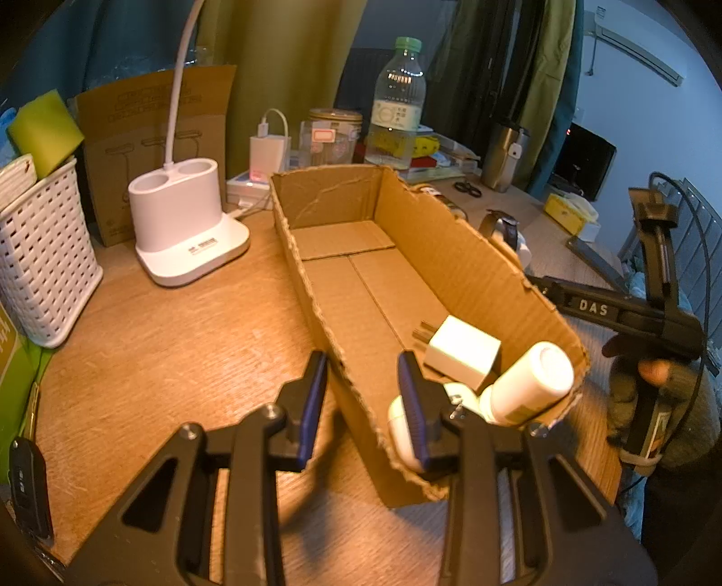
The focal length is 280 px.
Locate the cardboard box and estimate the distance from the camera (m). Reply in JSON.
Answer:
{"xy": [397, 289], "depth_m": 0.230}

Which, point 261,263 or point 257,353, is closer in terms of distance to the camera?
point 257,353

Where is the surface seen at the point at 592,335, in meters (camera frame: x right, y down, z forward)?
(0.272, 0.051, 0.233)

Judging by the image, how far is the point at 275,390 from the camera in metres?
0.149

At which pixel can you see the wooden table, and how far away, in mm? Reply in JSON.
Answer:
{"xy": [149, 361], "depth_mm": 139}

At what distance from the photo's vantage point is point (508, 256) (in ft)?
0.533

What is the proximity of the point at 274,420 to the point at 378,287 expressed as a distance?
0.545ft

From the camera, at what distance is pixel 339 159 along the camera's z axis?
0.914 ft

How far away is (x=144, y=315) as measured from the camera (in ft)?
0.535

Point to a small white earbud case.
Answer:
(400, 422)

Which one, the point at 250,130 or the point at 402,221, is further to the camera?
the point at 250,130

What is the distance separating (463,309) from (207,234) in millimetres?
234

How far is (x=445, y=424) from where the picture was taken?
74mm

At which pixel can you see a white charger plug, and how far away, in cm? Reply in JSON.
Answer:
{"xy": [463, 354], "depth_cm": 15.4}

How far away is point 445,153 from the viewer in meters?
0.569

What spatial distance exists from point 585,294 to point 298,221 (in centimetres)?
25.7

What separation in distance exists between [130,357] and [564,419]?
32.0 cm

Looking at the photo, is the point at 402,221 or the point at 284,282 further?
the point at 402,221

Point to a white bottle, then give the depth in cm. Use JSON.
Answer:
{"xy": [528, 383], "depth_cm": 10.6}

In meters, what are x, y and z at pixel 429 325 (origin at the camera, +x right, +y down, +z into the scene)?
(0.053, 0.025, 0.201)

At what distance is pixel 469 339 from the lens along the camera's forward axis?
0.163 metres

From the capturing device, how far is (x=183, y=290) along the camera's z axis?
190mm
